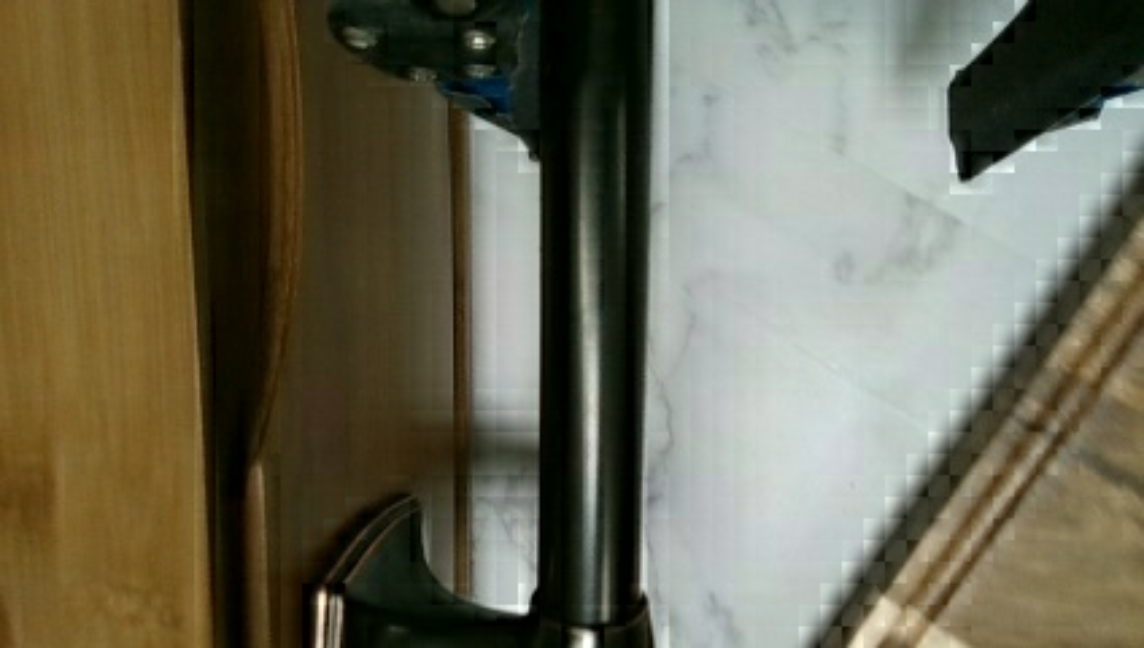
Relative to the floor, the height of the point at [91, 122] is 12.6 centimetres.
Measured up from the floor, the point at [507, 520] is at 0.0 centimetres.
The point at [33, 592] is 12.5 centimetres above the floor.
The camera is 23.2 centimetres above the floor.
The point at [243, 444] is 11.4 centimetres above the floor.
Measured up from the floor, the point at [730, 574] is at 0.0 centimetres.
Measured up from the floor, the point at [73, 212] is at 12.6 centimetres.
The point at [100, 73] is 12.6 centimetres above the floor.
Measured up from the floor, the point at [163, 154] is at 12.6 centimetres.
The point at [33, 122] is 12.6 centimetres above the floor.
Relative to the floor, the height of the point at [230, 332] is 11.7 centimetres.
